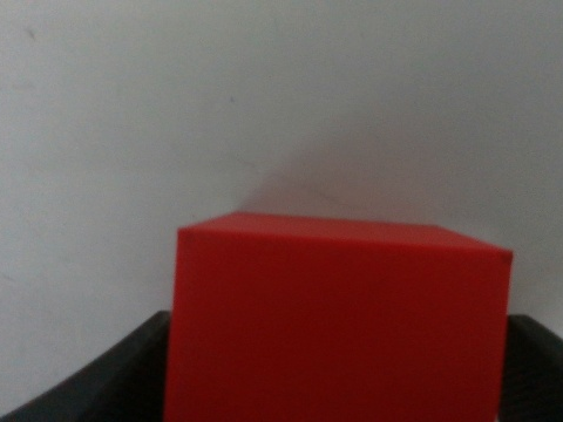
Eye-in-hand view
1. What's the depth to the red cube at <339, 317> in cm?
9.3
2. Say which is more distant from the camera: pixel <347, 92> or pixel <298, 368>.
pixel <347, 92>
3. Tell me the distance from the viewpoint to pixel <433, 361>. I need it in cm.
9.4
